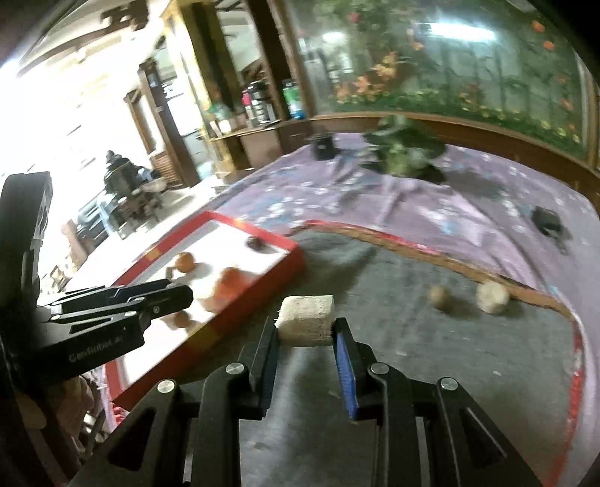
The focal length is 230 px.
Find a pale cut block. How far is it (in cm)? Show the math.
Location: (305, 320)
Edge pixels: (275, 321), (333, 320)
Apparent span = √((333 - 275)² + (321 - 320)²) = 58 px
Actual span ≈ 2.8 cm
Depth = focal length · actual span / apparent span = 230 · 2.8 / 58 = 11.1 cm
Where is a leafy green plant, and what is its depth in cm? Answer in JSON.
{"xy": [403, 149], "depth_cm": 33.2}
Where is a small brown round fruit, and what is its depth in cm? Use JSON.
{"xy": [438, 293], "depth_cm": 17.4}
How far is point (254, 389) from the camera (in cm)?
7.1
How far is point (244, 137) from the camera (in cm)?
157.3
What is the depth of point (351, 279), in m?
0.232
